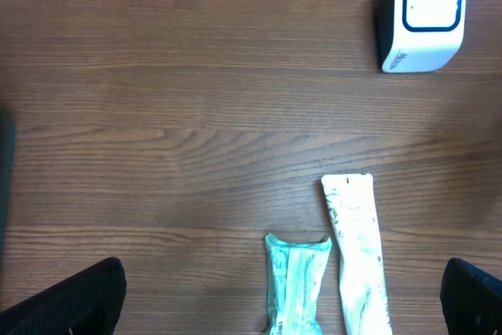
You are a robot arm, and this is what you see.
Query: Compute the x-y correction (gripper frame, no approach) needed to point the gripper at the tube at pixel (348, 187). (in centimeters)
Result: 8.1 centimeters to the right; 10.5 centimeters down.
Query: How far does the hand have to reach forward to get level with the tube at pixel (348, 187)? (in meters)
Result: 0.240 meters.
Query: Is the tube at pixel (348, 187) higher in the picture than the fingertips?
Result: Yes.
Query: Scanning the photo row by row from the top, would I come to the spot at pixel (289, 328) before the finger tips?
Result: No.
